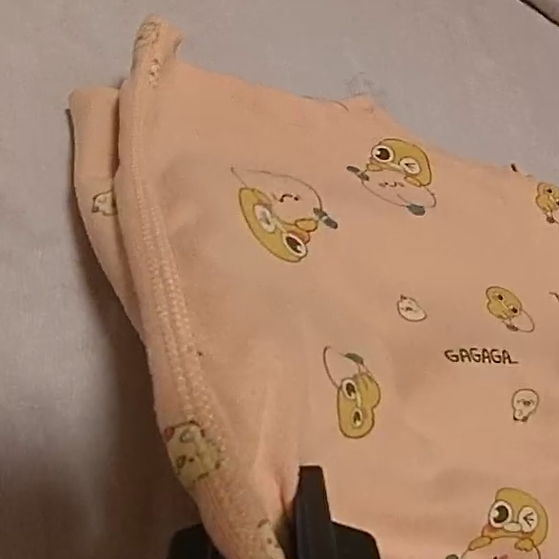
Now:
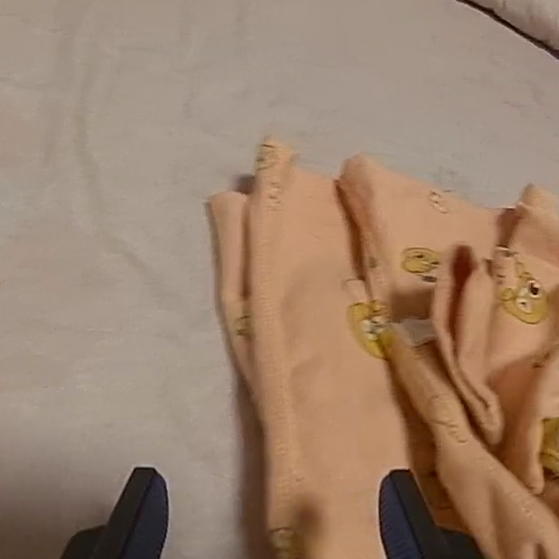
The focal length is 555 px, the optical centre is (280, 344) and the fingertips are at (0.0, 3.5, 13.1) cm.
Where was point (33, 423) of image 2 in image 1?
out of view
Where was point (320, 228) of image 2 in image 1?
[203, 124]
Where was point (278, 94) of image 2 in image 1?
[167, 4]
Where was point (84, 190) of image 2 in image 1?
out of view
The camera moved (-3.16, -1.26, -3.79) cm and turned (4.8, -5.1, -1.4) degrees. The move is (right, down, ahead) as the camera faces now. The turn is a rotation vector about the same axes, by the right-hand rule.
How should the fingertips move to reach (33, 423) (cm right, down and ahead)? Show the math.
In image 1: out of view, so can't triangulate
Depth by eye ≈ 17.2 cm
Right of the camera ≈ -8.3 cm
Down from the camera ≈ 2.6 cm
Offset = (right, down, depth) − fingertips = (-8.3, 2.6, 17.2) − (0.0, 3.5, 13.1) = (-8.3, -0.9, 4.1) cm
Between the fingers? no
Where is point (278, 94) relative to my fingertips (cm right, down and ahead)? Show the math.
In image 1: (167, 4)
Lens distortion: too large to triangulate
Depth by eye ≈ 30.6 cm
Right of the camera ≈ -0.1 cm
Down from the camera ≈ -14.9 cm
Offset = (right, down, depth) − fingertips = (-0.1, -14.9, 30.6) − (0.0, 3.5, 13.1) = (-0.1, -18.4, 17.5) cm
Between the fingers? no
